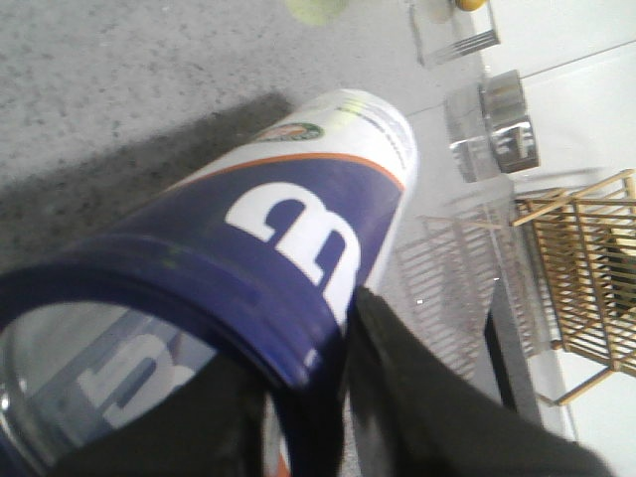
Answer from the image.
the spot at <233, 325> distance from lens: 8.7 centimetres
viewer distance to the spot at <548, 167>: 129.1 centimetres
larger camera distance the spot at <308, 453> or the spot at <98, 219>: the spot at <98, 219>
